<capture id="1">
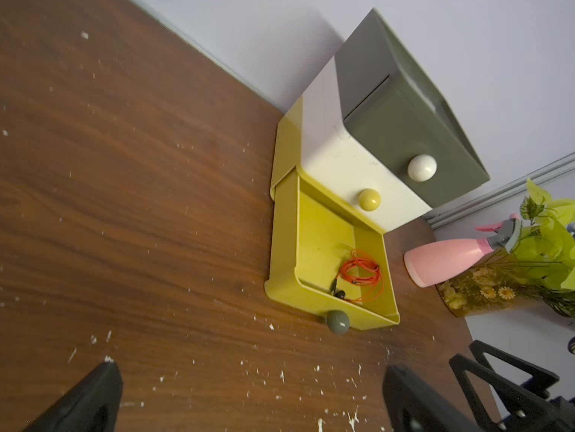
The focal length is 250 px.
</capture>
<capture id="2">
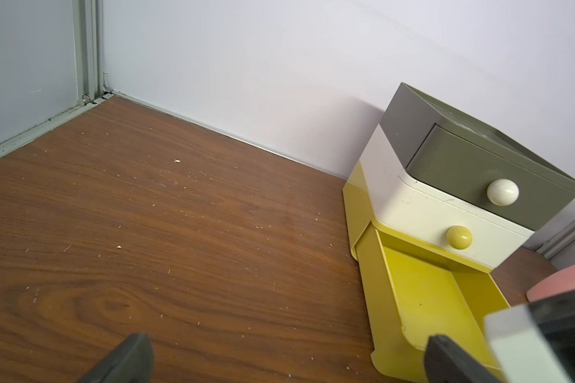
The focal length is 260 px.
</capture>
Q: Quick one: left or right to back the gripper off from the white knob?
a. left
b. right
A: a
